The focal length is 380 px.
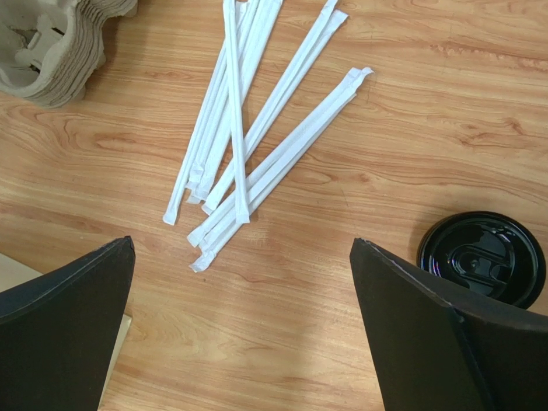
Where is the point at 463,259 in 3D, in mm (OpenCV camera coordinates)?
(160, 46, 333)

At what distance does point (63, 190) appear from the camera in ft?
1.32

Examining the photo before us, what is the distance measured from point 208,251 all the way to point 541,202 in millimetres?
310

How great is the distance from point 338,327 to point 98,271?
300 millimetres

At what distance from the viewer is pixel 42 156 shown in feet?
1.33

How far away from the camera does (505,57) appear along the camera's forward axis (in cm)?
36.1

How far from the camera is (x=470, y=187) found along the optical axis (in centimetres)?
36.1

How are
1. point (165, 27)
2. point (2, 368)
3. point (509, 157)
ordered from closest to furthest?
point (2, 368)
point (509, 157)
point (165, 27)

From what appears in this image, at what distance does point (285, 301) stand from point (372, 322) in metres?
0.25

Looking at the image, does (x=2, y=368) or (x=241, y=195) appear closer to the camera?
(x=2, y=368)

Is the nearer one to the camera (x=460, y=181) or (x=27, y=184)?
(x=460, y=181)

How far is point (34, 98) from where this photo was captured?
325mm

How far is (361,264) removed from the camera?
13.8 cm

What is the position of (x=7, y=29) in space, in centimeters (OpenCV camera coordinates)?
(-25.8, -17.1, 34.1)

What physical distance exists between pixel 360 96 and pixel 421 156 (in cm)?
8.1

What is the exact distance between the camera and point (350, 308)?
0.37 meters

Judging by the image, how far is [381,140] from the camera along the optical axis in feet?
1.21
